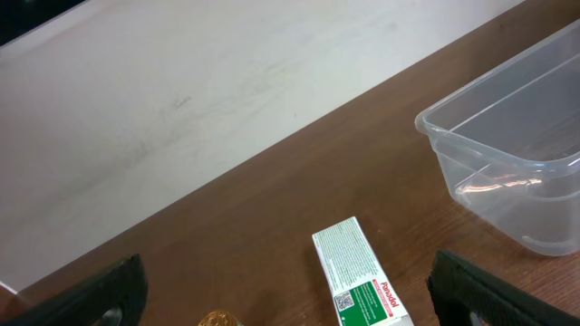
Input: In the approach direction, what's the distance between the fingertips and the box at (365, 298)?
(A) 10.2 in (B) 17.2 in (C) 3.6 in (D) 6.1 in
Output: C
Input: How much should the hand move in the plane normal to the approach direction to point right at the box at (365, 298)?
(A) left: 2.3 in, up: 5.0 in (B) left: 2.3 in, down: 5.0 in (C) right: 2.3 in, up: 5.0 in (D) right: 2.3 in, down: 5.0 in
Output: D
